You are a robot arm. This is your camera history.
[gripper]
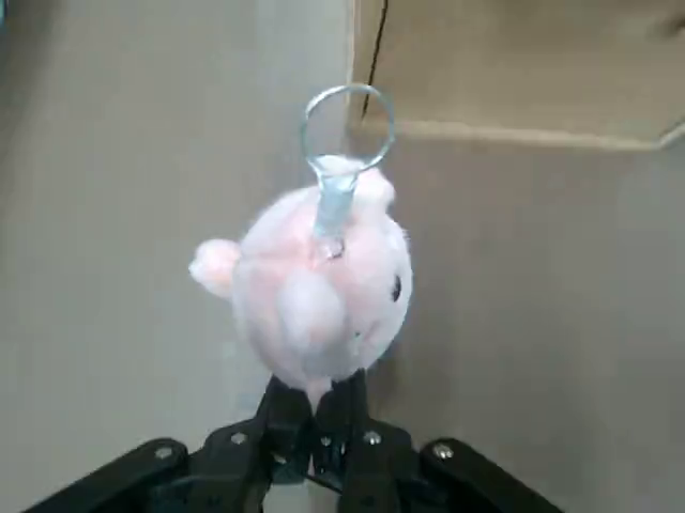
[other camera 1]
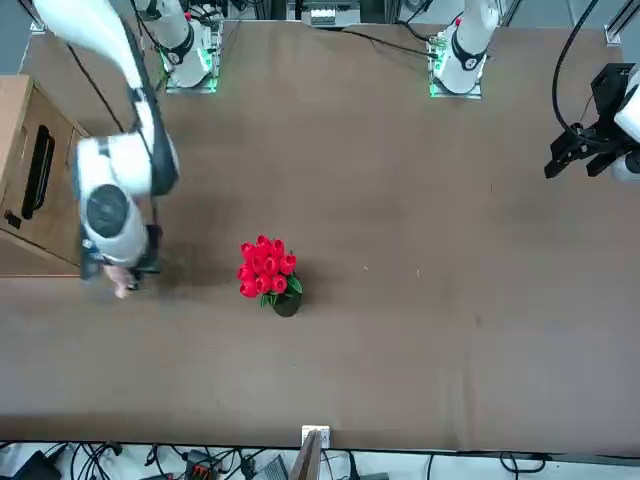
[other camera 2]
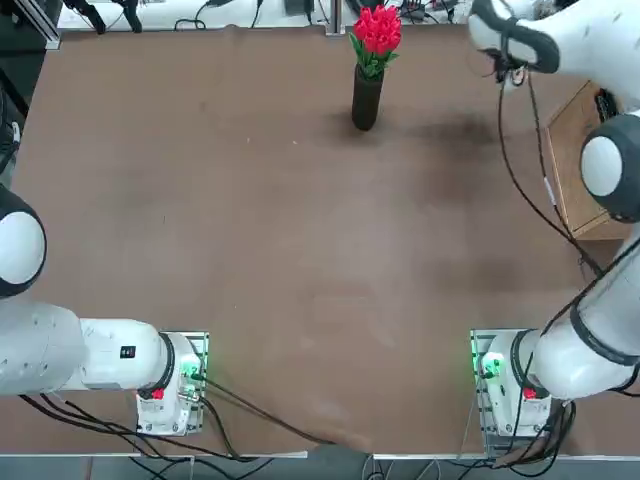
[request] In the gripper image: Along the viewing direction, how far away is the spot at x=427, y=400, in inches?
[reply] 14.4 inches
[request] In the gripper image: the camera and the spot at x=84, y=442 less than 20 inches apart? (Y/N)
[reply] Y
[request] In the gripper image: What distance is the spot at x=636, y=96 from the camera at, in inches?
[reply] 14.6 inches
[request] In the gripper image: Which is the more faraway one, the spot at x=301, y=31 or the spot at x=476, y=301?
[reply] the spot at x=301, y=31
